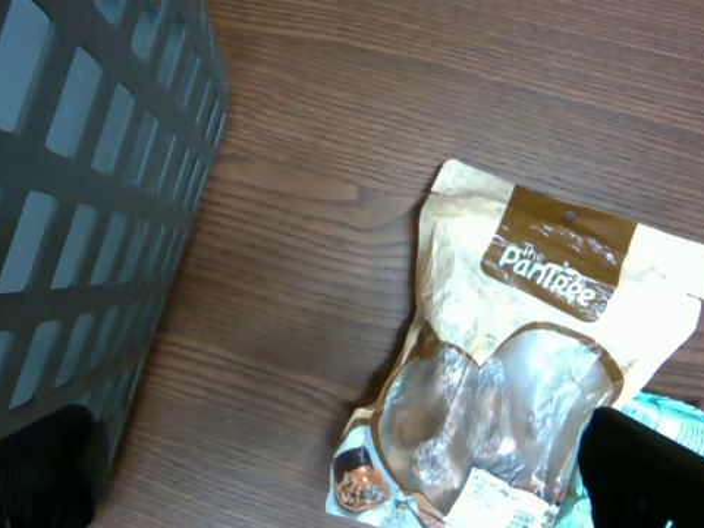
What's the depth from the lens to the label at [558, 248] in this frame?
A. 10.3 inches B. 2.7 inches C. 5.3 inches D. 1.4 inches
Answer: A
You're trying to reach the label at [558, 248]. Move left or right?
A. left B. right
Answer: B
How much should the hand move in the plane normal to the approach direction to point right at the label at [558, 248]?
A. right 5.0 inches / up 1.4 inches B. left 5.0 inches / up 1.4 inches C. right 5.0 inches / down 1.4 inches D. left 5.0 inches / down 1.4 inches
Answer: C
